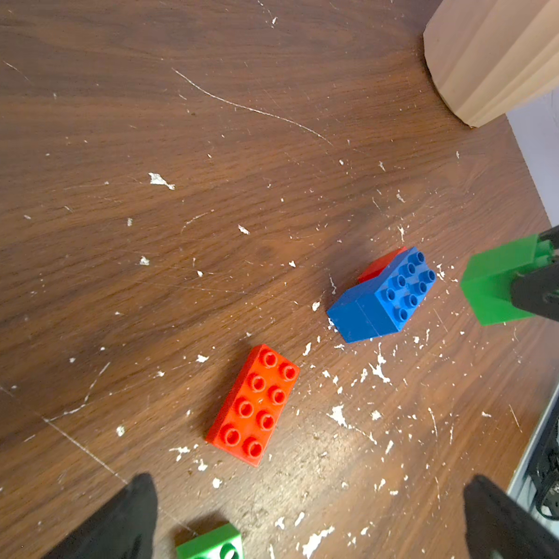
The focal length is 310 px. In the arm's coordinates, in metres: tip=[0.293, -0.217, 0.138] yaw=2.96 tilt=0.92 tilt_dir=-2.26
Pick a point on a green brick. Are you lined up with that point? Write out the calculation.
Green brick: at (488, 287)
Going straight down, the gripper lands at: (207, 439)
Error right in the picture ~ 0.122 m
Error up in the picture ~ 0.077 m
Picture right, in the arm's axes = (cos(yaw), sin(yaw)) = (cos(2.96), sin(2.96)) = (-0.984, 0.181)
Picture up, in the arm's axes = (-sin(yaw), cos(yaw)) = (-0.181, -0.984)
Move = error right * picture right + error up * picture up = 0.122 * (-0.984, 0.181) + 0.077 * (-0.181, -0.984) = (-0.134, -0.054) m
New position = tip + move = (0.293, -0.217) + (-0.134, -0.054) = (0.159, -0.271) m
Length of the move = sqrt((-0.134)**2 + (-0.054)**2) = 0.144 m
Lined up (within 0.02 m)? 0.144 >= 0.02, so no
